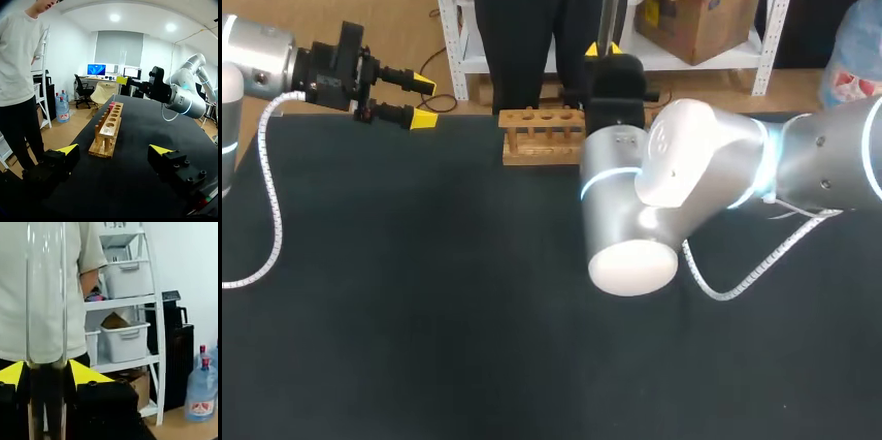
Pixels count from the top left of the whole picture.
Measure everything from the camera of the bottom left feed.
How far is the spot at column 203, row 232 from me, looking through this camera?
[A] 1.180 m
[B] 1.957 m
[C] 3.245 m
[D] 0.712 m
B
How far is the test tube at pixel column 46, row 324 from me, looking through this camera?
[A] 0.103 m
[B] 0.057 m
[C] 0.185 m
A
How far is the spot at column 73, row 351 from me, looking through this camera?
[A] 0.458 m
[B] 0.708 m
B
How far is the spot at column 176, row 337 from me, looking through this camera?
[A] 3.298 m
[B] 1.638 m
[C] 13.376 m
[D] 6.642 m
B
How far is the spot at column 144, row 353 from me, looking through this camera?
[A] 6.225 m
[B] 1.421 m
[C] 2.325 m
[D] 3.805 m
B
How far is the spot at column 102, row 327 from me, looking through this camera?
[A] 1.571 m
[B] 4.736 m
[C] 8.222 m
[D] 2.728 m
A
